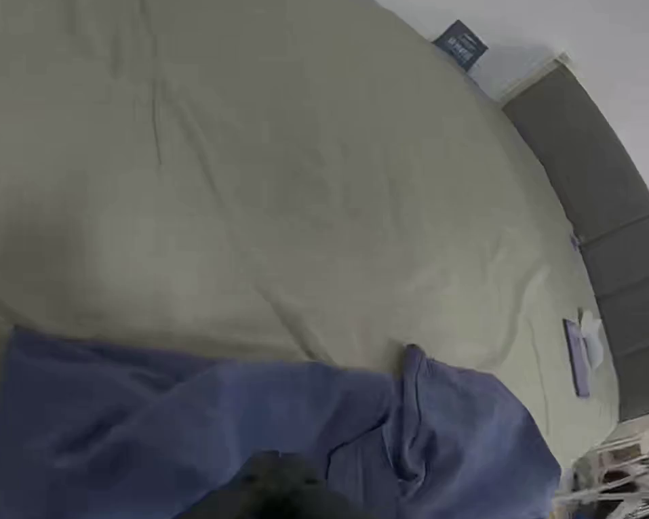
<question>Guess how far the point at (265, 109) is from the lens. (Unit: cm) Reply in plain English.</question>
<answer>The camera is separated from the point at (265, 109) by 29.6 cm.</answer>
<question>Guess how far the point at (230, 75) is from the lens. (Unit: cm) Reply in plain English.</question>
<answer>The camera is separated from the point at (230, 75) by 28.7 cm.</answer>
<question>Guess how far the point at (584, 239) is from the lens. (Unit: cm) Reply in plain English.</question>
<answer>The camera is separated from the point at (584, 239) by 93.4 cm.</answer>
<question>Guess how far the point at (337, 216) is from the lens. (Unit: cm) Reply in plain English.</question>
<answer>The camera is separated from the point at (337, 216) by 29.6 cm.</answer>
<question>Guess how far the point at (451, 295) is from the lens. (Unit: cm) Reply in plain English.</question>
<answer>The camera is separated from the point at (451, 295) by 37.6 cm.</answer>
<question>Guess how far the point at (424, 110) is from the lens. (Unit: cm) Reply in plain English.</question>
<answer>The camera is separated from the point at (424, 110) by 58.7 cm.</answer>
